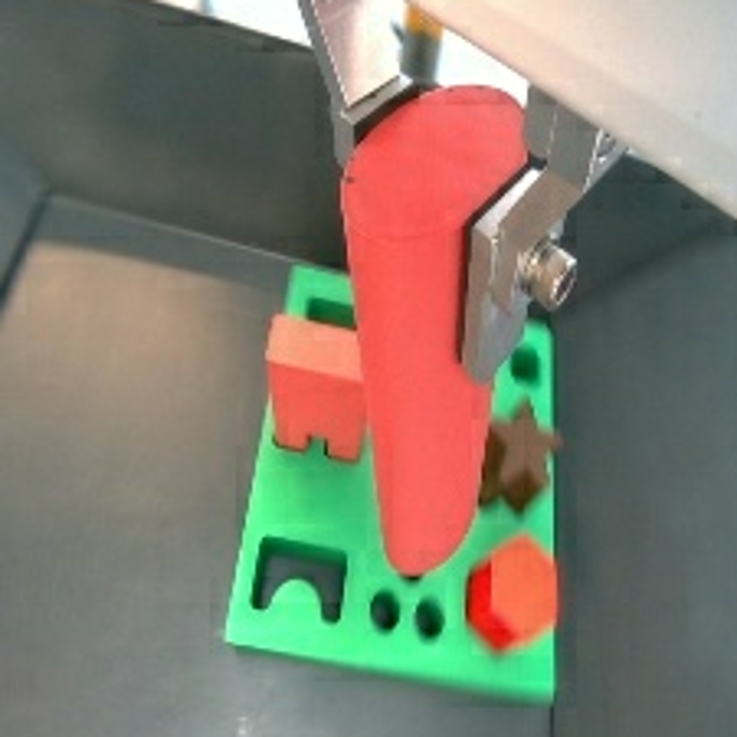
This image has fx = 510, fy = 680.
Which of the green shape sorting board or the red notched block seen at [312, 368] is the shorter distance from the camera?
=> the red notched block
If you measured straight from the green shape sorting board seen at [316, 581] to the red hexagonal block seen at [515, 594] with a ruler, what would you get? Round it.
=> about 16 cm
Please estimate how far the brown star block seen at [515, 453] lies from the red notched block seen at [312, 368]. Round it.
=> about 15 cm
